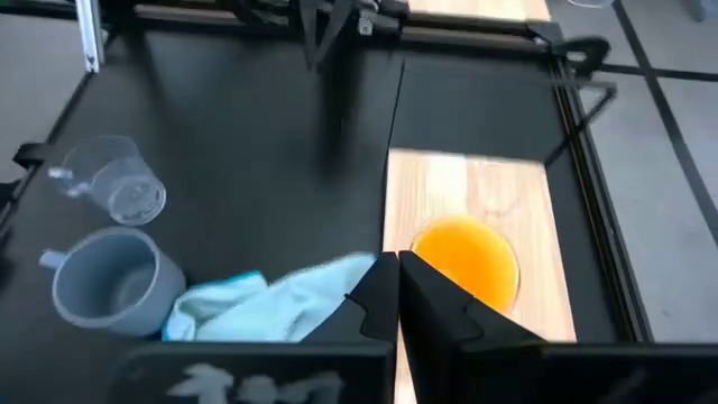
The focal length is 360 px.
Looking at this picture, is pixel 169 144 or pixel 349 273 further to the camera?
pixel 169 144

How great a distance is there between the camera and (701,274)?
138.5 centimetres

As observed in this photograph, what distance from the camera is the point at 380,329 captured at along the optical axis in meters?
0.060

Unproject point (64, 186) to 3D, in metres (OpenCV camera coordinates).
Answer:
(-0.321, -0.018, 0.386)

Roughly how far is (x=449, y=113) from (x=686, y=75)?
2205 millimetres

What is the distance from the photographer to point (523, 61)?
0.607 m

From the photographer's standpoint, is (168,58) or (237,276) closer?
(237,276)

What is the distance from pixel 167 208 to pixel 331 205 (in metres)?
0.201

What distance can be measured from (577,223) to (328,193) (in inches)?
12.83

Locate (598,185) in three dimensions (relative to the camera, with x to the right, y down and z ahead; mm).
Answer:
(317, -24, 481)

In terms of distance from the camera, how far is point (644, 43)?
6.663 feet

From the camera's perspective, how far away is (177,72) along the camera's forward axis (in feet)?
1.790

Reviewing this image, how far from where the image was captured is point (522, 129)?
0.535m

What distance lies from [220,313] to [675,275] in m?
1.692

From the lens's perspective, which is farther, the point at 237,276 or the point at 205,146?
the point at 205,146

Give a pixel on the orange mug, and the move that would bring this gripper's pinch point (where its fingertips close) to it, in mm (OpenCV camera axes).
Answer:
(466, 262), offset (70, 27, 171)

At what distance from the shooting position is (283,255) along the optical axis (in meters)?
0.422

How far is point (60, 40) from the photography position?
0.583 m
